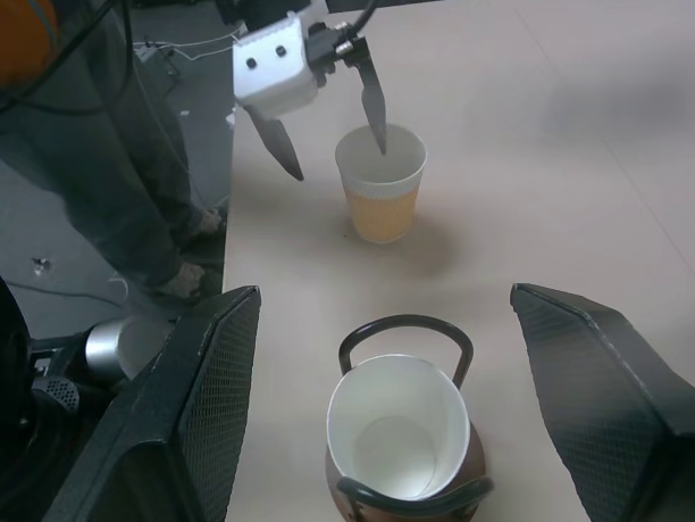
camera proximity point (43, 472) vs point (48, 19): Point (43, 472).
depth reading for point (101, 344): 442 mm.
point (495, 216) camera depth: 395 mm.
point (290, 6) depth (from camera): 251 mm.
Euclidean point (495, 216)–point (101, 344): 397 mm.
